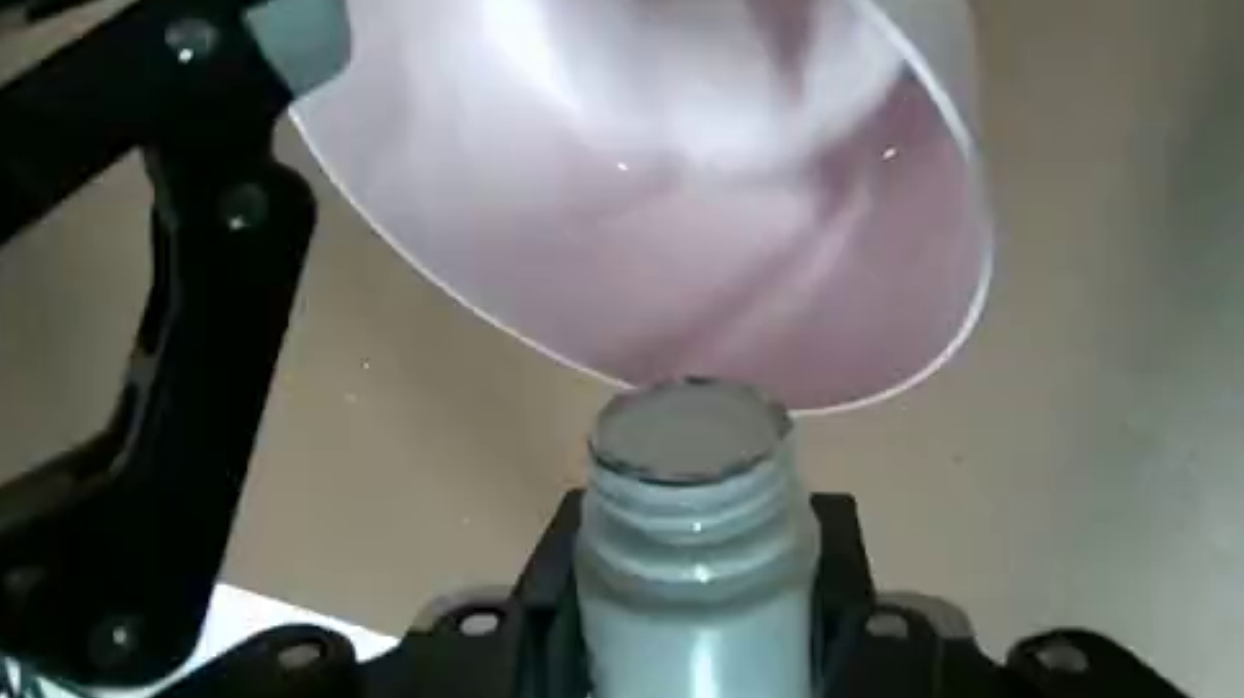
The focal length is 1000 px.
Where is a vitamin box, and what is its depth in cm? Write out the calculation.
Position in the image: (691, 575)
Edge pixels: (578, 602), (812, 602)
Apparent size = 812 - 578 = 234 px
Real size ≈ 2.8 cm
Depth = focal length × real size / apparent size = 1000 × 2.8 / 234 = 12.0 cm
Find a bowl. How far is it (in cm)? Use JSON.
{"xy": [673, 137], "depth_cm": 21.1}
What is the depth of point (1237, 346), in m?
0.360
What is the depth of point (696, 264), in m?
0.211
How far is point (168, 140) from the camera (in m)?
0.109
